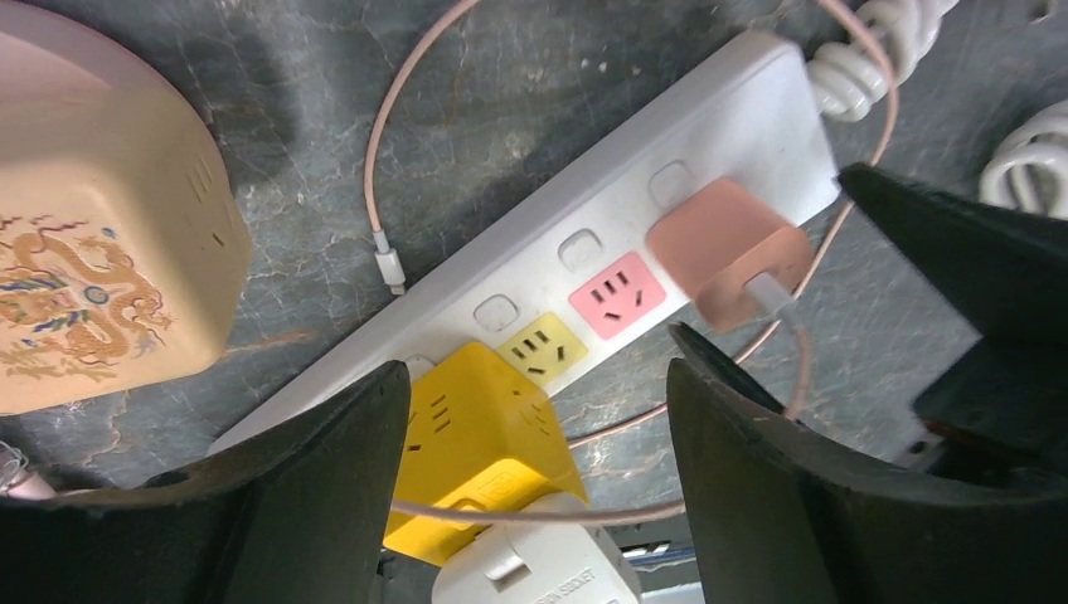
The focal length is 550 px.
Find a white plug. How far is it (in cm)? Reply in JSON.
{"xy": [528, 563], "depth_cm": 18.5}
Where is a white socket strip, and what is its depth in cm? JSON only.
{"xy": [732, 125], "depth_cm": 19.5}
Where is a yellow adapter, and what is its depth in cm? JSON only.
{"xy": [488, 459], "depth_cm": 17.9}
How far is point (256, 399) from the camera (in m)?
0.248
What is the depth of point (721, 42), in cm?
20.8
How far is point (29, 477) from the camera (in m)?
0.226
